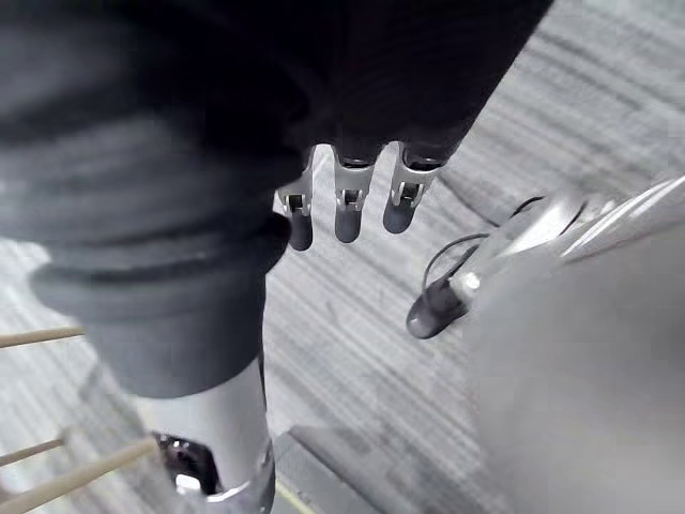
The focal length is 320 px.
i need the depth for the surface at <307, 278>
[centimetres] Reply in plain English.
The surface at <307, 278> lies at roughly 63.7 centimetres from the camera.
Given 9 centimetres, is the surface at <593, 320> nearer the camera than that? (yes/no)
No
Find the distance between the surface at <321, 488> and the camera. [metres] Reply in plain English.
The surface at <321, 488> has a depth from the camera of 0.543 metres.
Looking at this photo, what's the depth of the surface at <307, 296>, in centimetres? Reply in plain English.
The distance between the lens and the surface at <307, 296> is 63.8 centimetres.
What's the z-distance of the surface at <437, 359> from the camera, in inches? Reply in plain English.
Relative to the camera, the surface at <437, 359> sits at a depth of 21.9 inches.
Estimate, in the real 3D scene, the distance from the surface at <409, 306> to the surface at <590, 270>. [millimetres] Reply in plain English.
The distance separating the surface at <409, 306> and the surface at <590, 270> is roughly 404 millimetres.
